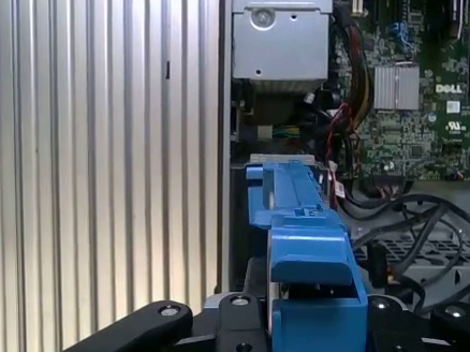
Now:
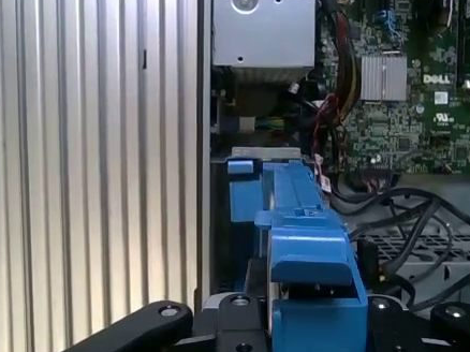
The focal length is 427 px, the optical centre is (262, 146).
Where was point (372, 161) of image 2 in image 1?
[386, 168]
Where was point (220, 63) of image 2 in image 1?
[240, 76]
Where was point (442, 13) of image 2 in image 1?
[452, 26]
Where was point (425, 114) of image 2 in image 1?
[437, 122]
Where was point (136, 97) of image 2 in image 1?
[160, 106]
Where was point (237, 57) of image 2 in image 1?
[255, 70]
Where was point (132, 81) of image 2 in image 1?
[156, 90]
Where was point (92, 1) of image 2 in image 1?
[120, 16]
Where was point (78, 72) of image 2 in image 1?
[106, 82]
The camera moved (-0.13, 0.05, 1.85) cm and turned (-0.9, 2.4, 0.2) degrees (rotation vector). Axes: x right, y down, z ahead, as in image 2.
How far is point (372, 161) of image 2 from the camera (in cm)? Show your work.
Same point in image 1: (386, 168)
Lens distortion: small
Corrected for the turn = (386, 168) rotated by (0.9, -2.4, -0.2) degrees = (367, 161)
Disparity in x = 367 - 372 = -5 px, too small to triangulate
Estimated depth ~ 41.1 cm
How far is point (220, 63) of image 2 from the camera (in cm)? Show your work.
Same point in image 1: (240, 76)
Lens distortion: small
Corrected for the turn = (240, 76) rotated by (0.9, -2.4, -0.2) degrees = (222, 69)
Disparity in y = 69 - 63 = 6 px, too small to triangulate
Estimated depth ~ 25.9 cm
